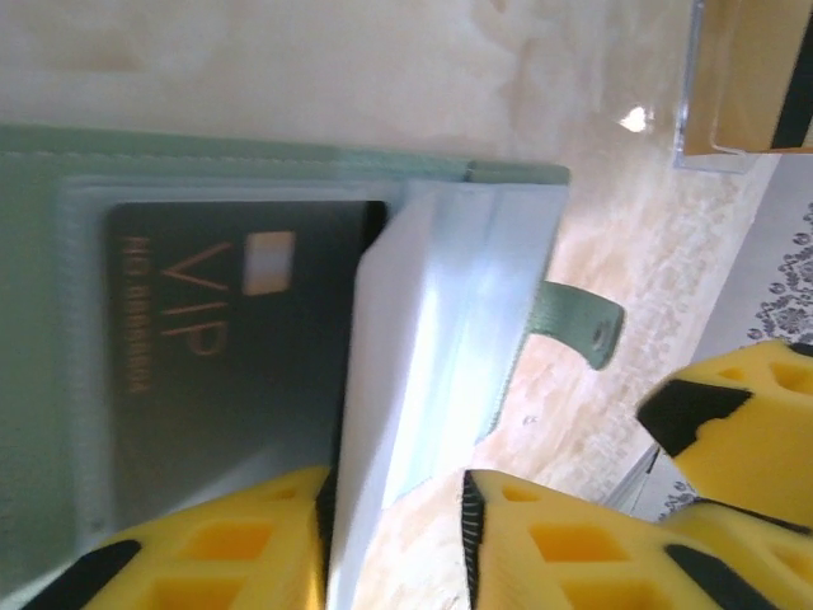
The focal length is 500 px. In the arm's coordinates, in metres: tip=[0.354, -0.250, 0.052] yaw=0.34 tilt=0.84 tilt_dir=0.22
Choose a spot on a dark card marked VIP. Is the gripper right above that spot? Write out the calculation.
Dark card marked VIP: at (217, 369)
Spot straight below the gripper: (307, 420)
Gap right in the picture ≈ -0.016 m
Gap up in the picture ≈ 0.023 m
Picture right, in the arm's axes = (cos(yaw), sin(yaw)) = (cos(0.34), sin(0.34)) = (0.943, 0.333)
Picture up, in the arm's axes = (-sin(yaw), cos(yaw)) = (-0.333, 0.943)
Move = gap right · picture right + gap up · picture up = -0.016 · (0.943, 0.333) + 0.023 · (-0.333, 0.943) = (-0.023, 0.016) m
Goal = tip + move = (0.354, -0.250) + (-0.023, 0.016) = (0.331, -0.234) m
Length of the move = √((-0.023)² + 0.016²) = 0.028 m
Lined up (within 0.02 m)? 0.028 ≥ 0.02, so no
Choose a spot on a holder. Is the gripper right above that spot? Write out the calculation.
Holder: at (38, 319)
Spot straight below the gripper: (307, 420)
Gap right in the picture ≈ -0.038 m
Gap up in the picture ≈ 0.043 m
Picture right, in the arm's axes = (cos(yaw), sin(yaw)) = (cos(0.34), sin(0.34)) = (0.943, 0.333)
Picture up, in the arm's axes = (-sin(yaw), cos(yaw)) = (-0.333, 0.943)
Move = gap right · picture right + gap up · picture up = -0.038 · (0.943, 0.333) + 0.043 · (-0.333, 0.943) = (-0.050, 0.028) m
Goal = tip + move = (0.354, -0.250) + (-0.050, 0.028) = (0.304, -0.222) m
Length of the move = √((-0.050)² + 0.028²) = 0.057 m
Lined up (within 0.02 m)? 0.057 ≥ 0.02, so no
